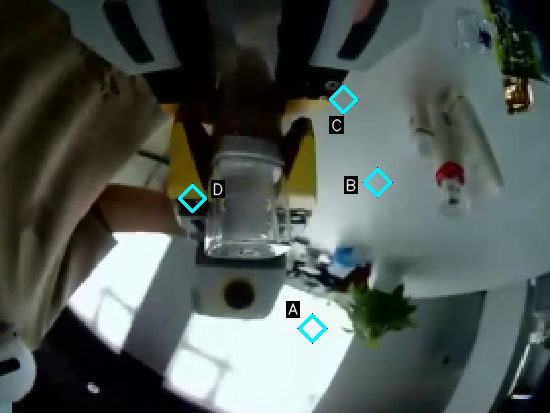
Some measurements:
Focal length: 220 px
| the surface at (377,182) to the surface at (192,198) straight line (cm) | 45.6 |
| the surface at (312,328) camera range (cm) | 197.4 |
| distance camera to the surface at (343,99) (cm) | 31.1 |
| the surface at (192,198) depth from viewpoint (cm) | 10.1 |
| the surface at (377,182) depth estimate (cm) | 45.9 |
